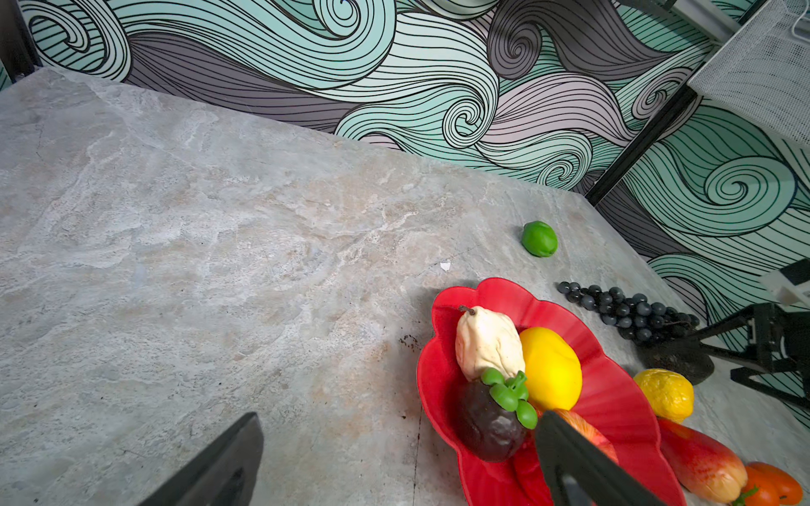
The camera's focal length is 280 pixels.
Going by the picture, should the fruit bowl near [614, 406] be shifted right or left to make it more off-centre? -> right
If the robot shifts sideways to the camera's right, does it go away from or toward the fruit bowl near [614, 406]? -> toward
